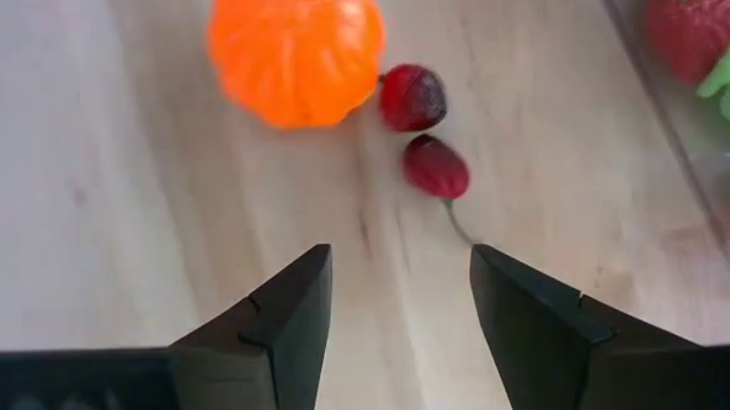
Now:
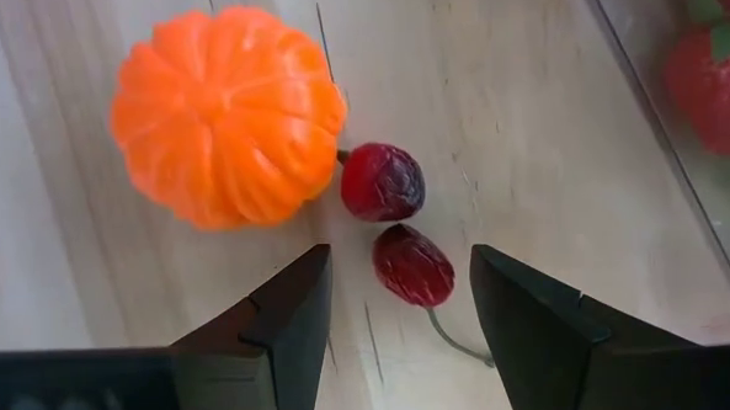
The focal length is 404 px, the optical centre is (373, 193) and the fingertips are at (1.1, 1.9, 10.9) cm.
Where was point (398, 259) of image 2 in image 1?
[423, 161]
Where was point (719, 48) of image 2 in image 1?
out of view
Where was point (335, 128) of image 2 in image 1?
[378, 47]
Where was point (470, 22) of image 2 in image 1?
out of view
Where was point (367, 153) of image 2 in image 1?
[401, 71]
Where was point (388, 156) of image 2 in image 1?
[417, 74]
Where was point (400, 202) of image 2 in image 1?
[427, 112]
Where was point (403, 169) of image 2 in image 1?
[428, 85]
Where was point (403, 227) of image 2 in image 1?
[427, 136]
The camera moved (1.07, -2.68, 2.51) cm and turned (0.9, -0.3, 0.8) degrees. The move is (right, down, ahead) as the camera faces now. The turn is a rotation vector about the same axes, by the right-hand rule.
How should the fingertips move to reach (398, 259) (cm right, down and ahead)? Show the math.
In image 1: (423, 161)
Lens distortion: small
Without the rotation = (423, 161) rotated by (-0.9, 0.3, -0.8) degrees = (425, 167)
Parallax in y = 167 - 259 = -92 px
Pixels from centre = 167 - 193 = -26 px
Depth = (focal length * move down - pixels from centre * move ahead) / parallax = (404 * (-2.68) - (-26) * 2.51) / (-92) = (-1082.72 - (-65.26)) / (-92) = -1017.46 / (-92) = 11.1 cm
Right of the camera = (x - centre x) * depth / focal length = (398 - 373) * 11.1 / 404 = 0.7 cm
Down from the camera = (y - centre y) * depth / focal length = (259 - 193) * 11.1 / 404 = 1.8 cm
From the fingertips = (right, down, depth) - fingertips = (0.7, 1.8, 11.1) - (1.1, 1.9, 10.9) = (-0.4, -0.1, 0.2) cm
Between the fingers? yes
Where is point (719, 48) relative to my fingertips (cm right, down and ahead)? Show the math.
In image 1: out of view, so can't triangulate
Depth ≈ 10.2 cm
Right of the camera ≈ 8.9 cm
Down from the camera ≈ -3.7 cm
From the fingertips = (right, down, depth) - fingertips = (8.9, -3.7, 10.2) - (1.1, 1.9, 10.9) = (7.8, -5.6, -0.7) cm
Between the fingers? no
